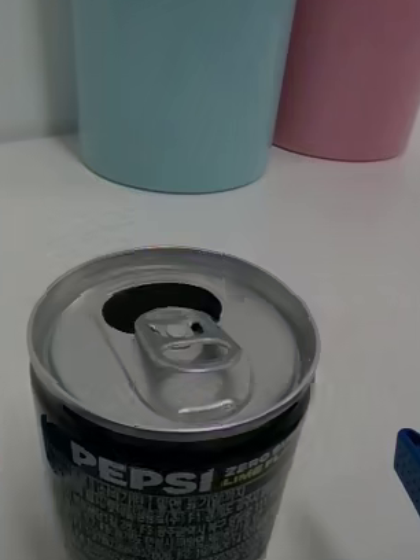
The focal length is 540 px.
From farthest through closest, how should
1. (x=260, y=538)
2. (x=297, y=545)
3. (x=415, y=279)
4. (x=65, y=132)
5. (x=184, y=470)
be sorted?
(x=65, y=132), (x=415, y=279), (x=297, y=545), (x=260, y=538), (x=184, y=470)

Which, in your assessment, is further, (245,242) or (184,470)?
(245,242)

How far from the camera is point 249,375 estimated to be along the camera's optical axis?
92mm

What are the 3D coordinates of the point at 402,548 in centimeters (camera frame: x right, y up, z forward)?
(6.2, -8.6, 16.9)

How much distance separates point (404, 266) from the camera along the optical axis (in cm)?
32.3

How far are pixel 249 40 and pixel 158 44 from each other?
0.185 ft

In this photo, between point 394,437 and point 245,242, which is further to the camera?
point 245,242

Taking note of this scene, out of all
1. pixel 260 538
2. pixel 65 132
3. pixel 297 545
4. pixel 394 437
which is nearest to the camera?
pixel 260 538

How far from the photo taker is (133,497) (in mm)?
87

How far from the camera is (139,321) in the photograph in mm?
103

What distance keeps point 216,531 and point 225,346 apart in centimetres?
3.3

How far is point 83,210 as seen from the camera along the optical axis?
1.160 feet

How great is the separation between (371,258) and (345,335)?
8.3 cm

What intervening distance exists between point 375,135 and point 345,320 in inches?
9.30

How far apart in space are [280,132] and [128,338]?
40.1 cm

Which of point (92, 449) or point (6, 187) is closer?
point (92, 449)

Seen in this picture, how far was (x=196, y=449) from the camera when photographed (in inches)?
3.21

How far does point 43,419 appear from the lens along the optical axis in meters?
0.091

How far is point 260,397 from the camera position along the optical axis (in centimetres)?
8.8

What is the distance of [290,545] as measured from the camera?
16.8 cm

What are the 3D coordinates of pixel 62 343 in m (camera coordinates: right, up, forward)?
(-0.026, -0.011, 0.095)

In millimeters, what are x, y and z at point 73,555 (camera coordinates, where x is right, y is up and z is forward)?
(-28, -57, 108)
